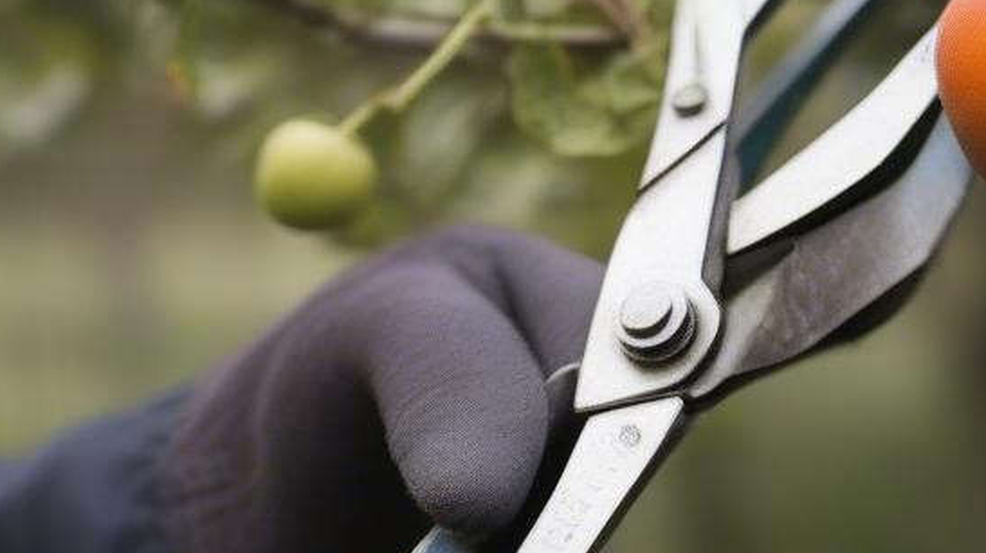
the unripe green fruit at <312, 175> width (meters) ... 0.024
